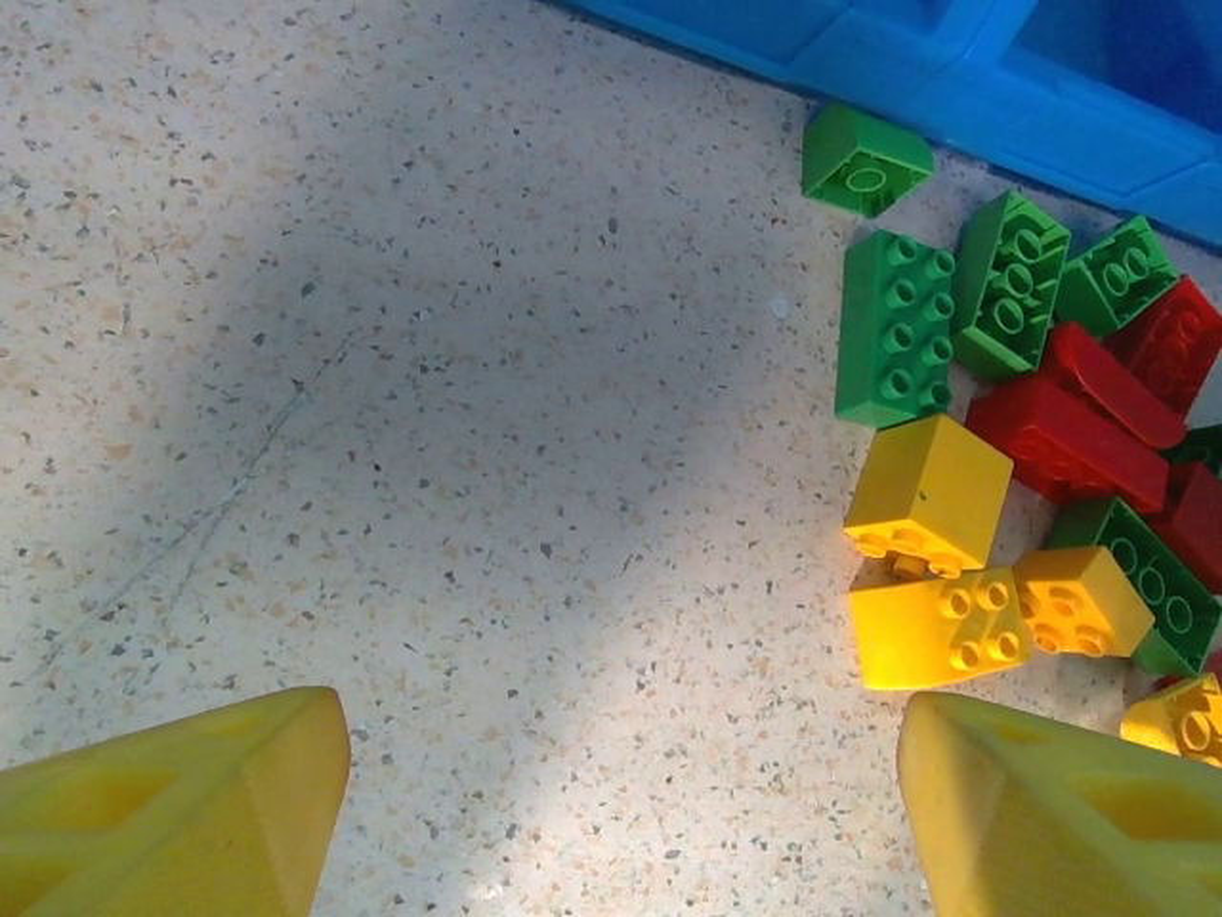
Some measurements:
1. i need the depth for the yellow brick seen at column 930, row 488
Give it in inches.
The depth is 8.8 in.
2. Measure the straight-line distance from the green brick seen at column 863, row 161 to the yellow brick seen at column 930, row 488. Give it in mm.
They're about 114 mm apart.
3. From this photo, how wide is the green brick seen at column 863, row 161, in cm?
4.2 cm or so.
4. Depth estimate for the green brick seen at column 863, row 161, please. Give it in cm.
I'd estimate 25.2 cm.
